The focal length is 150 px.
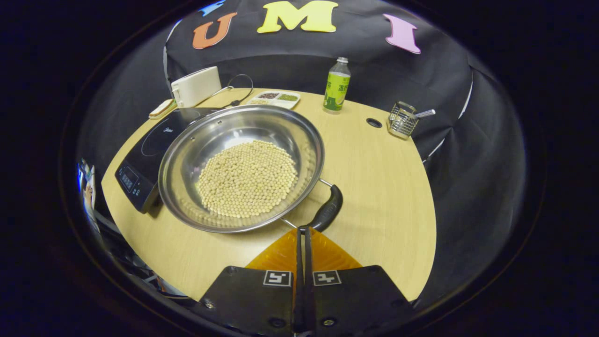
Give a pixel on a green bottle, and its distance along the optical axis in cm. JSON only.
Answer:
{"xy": [337, 86], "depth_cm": 35.6}

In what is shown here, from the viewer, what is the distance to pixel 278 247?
10.9cm

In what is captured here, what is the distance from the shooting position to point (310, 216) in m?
0.230

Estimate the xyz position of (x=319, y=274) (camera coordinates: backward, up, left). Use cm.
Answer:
(-6.6, -6.5, -1.1)

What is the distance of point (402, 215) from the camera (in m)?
0.235

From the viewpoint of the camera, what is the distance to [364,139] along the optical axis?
1.221 ft

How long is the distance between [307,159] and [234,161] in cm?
14.2

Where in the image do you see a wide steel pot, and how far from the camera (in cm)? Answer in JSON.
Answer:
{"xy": [306, 140], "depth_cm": 26.5}

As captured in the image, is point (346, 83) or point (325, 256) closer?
point (325, 256)

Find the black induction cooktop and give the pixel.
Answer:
(140,154)

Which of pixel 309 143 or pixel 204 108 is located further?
pixel 204 108

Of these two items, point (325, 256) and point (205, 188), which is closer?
point (325, 256)

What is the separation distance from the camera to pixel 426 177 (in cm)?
30.6

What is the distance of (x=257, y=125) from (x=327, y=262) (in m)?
0.311

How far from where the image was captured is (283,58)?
1.637 feet

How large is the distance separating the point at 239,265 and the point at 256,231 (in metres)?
0.068

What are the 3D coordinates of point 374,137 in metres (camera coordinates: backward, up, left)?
(-0.384, 0.111, -0.211)

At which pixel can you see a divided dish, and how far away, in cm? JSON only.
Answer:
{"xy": [273, 97], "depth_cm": 47.3}

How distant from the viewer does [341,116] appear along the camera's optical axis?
0.441 m

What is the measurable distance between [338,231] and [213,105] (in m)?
0.614

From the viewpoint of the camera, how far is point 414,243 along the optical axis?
195mm

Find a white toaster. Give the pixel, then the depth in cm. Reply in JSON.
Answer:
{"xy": [197, 86], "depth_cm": 40.4}

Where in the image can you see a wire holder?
(401,124)
